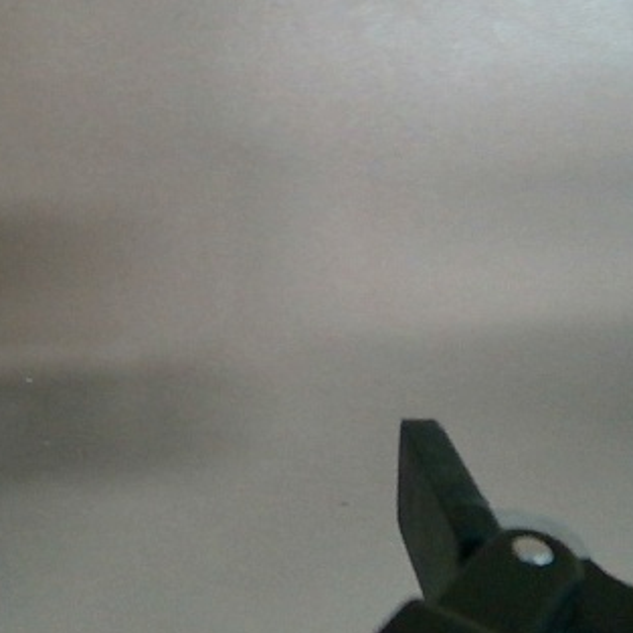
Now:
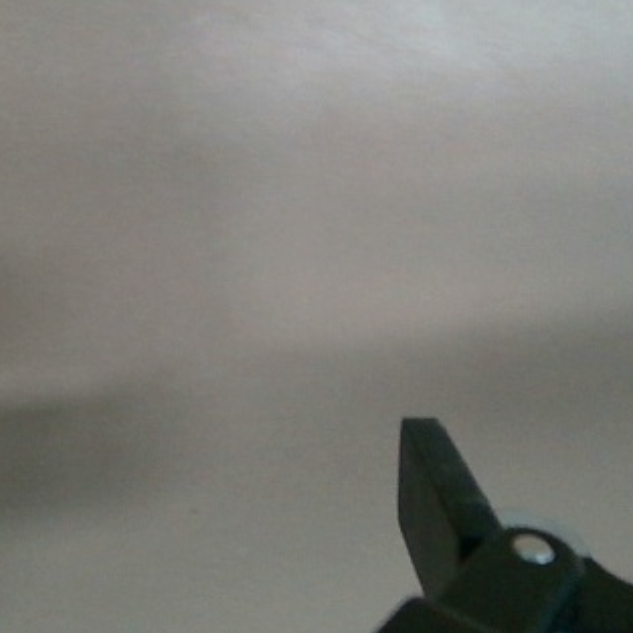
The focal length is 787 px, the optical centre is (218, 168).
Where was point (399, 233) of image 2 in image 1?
[565, 231]
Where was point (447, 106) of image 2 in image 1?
[623, 98]
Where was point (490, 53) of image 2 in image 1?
out of view
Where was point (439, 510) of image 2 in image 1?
on the gripper
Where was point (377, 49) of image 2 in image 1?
[548, 38]
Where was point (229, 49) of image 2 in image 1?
[393, 38]
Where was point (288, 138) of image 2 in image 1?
[451, 130]
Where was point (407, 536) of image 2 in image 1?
on the gripper
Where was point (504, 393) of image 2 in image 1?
out of view
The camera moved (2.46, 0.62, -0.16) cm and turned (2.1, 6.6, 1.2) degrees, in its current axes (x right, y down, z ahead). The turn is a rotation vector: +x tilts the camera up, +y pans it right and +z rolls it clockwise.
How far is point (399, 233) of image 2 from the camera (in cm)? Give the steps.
Match in image 1: (565, 231)
Lens distortion: small
Without the rotation = (565, 231) rotated by (-2.1, -6.6, -1.2) degrees = (464, 251)
Parallax in x = 464 − 399 = 65 px
Pixels from centre = 464 − 218 = 246 px
Depth = (focal length × move right − pixels from centre × move ahead) / parallax = (787 × 2.46 − 246 × (-0.16)) / 65 = (1936.02 − (-39.36)) / 65 = 1975.38 / 65 = 30.4 cm
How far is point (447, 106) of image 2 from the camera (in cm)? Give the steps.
Match in image 1: (623, 98)
Lens distortion: small
Without the rotation = (623, 98) rotated by (-2.1, -6.6, -1.2) degrees = (512, 123)
Parallax in x = 512 − 447 = 65 px
Pixels from centre = 512 − 218 = 294 px
Depth = (focal length × move right − pixels from centre × move ahead) / parallax = (787 × 2.46 − 294 × (-0.16)) / 65 = (1936.02 − (-47.04)) / 65 = 1983.06 / 65 = 30.5 cm
